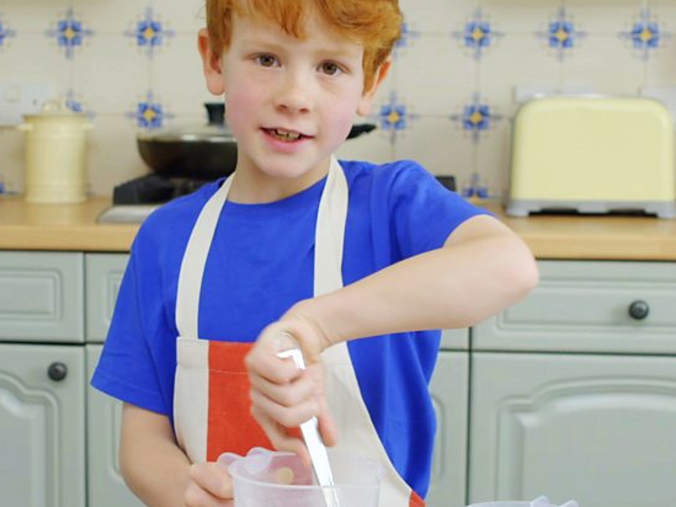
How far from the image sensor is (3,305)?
88.0 inches

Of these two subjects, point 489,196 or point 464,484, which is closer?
point 464,484

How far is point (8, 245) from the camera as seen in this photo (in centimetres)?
221

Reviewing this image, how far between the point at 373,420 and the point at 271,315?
0.39 ft

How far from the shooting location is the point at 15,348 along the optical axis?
224 cm

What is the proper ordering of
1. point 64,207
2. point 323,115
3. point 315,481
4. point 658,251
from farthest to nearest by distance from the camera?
point 64,207 > point 658,251 > point 323,115 > point 315,481

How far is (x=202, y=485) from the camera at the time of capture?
1005 mm

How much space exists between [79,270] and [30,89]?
0.67 metres

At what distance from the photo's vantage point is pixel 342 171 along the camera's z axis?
127 centimetres

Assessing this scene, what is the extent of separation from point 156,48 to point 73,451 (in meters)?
0.83

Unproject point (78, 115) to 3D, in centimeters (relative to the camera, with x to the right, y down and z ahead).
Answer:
(-46, -25, 265)

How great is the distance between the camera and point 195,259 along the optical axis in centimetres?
124

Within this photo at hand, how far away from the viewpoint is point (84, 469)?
7.42 ft

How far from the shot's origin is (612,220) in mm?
2367

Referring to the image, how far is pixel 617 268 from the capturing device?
217cm

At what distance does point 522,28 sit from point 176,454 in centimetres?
166

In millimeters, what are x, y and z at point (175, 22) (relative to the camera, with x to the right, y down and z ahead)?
(-297, -421, 2734)

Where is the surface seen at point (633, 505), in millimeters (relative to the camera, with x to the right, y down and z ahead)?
(440, 375, 2236)

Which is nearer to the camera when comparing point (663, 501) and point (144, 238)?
point (144, 238)

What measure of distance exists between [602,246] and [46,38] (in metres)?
1.16

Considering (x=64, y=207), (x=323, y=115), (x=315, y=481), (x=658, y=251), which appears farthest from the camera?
(x=64, y=207)

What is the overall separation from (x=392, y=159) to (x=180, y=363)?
5.10ft

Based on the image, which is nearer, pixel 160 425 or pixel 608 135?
pixel 160 425
